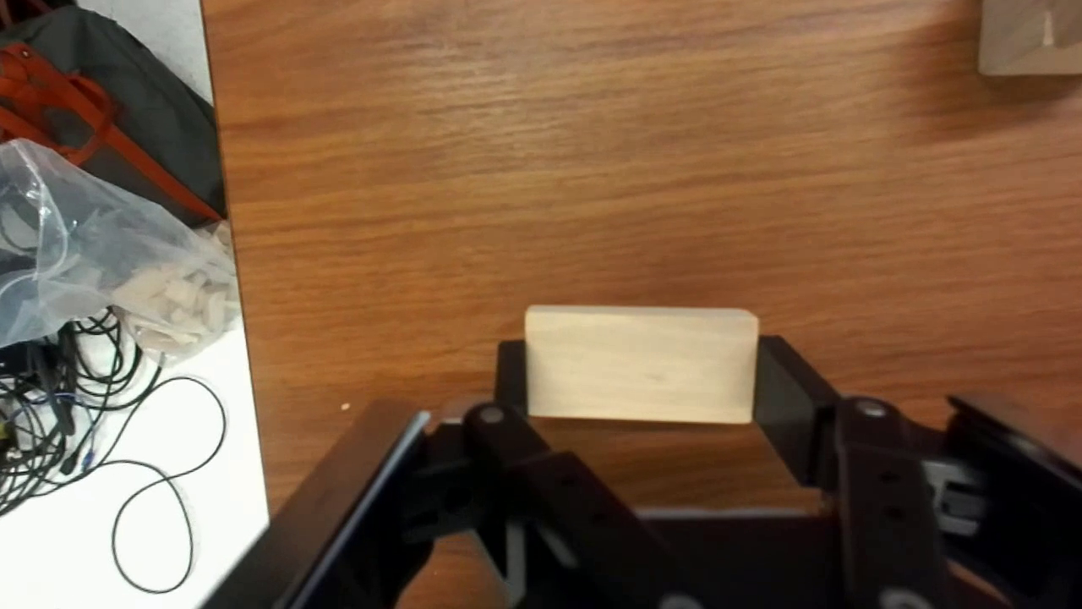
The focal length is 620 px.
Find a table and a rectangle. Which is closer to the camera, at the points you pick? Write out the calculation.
Table: at (506, 170), depth ≈ 19.7 cm
Rectangle: at (643, 364), depth ≈ 16.9 cm
Comparison: 16.9 < 19.7
Closer to the camera: rectangle
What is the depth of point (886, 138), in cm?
17.9
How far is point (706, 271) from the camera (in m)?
0.19
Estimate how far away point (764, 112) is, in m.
0.18
